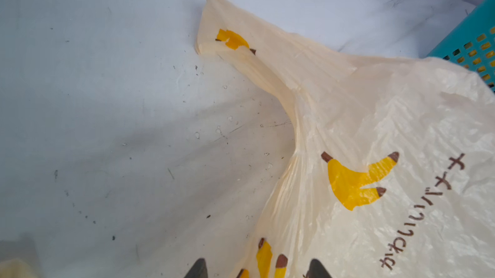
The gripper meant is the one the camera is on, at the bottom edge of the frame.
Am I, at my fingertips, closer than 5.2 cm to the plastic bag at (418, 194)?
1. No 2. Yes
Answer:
1.
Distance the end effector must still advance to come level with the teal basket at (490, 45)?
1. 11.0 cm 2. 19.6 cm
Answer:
2.
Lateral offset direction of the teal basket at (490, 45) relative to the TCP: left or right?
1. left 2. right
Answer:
2.
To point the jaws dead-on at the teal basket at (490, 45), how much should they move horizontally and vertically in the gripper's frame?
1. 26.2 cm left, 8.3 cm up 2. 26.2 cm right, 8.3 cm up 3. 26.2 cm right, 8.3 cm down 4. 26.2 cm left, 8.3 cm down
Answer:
2.
